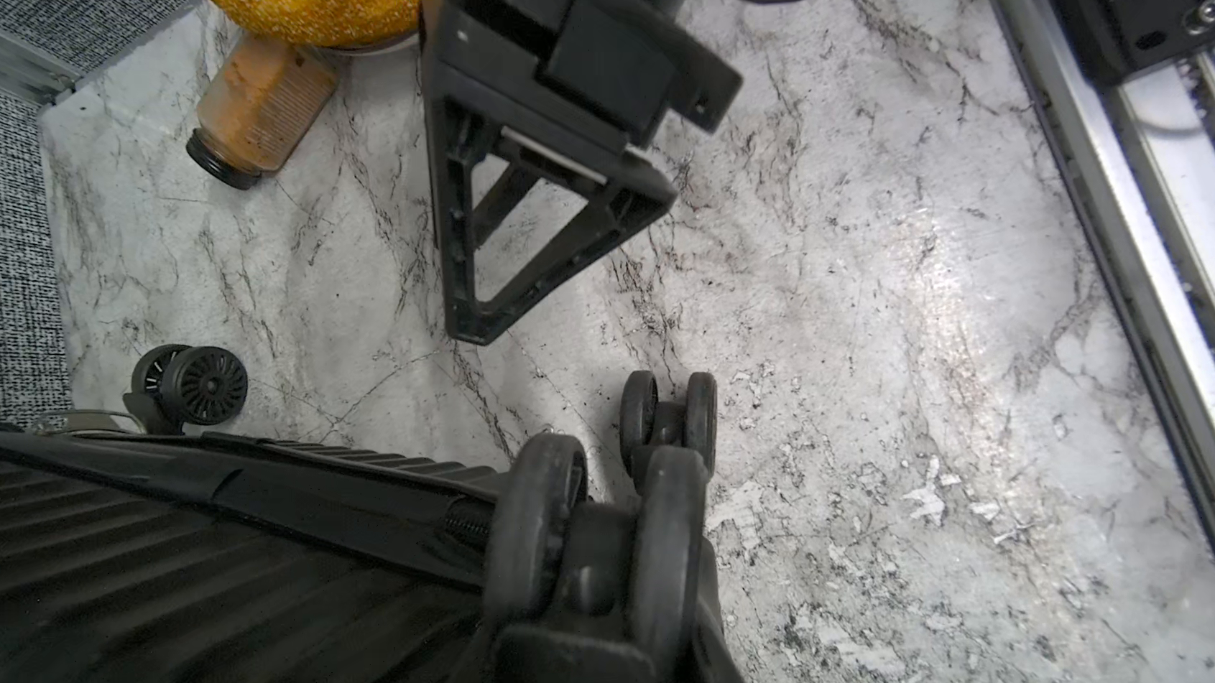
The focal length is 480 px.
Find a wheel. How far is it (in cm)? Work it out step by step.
Location: (544, 486)
Edge pixels: (493, 518), (559, 541)
Apparent span = √((559 − 493)² + (541 − 518)²) = 70 px
Physical span ≈ 1.3 cm
Depth = focal length × physical span ÷ apparent span = 480 × 1.3 ÷ 70 = 8.9 cm
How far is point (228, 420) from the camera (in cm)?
33.4
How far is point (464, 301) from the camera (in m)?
0.148
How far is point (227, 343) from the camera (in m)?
0.337
